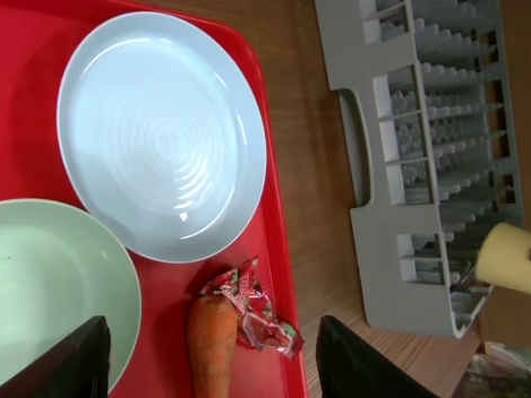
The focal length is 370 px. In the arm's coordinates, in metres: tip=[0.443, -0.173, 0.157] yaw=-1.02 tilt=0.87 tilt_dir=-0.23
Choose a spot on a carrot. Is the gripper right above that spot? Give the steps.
Carrot: pixel (212, 316)
Spot straight below the gripper: (41, 283)
Gap right in the image ~ 0.113 m
Gap up in the image ~ -0.028 m
Image right, in the arm's axes = (cos(yaw), sin(yaw)) = (cos(-1.02), sin(-1.02)) = (0.523, -0.852)
Image up, in the arm's axes = (-sin(yaw), cos(yaw)) = (0.852, 0.523)
Move = gap right * image right + gap up * image up = 0.113 * (0.523, -0.852) + (-0.028) * (0.852, 0.523) = (0.035, -0.111) m
New position = tip + move = (0.443, -0.173) + (0.035, -0.111) = (0.478, -0.284) m
Distance to move = sqrt(0.035**2 + (-0.111)**2) = 0.116 m
Lined up (within 0.02 m)? 0.116 >= 0.02, so no
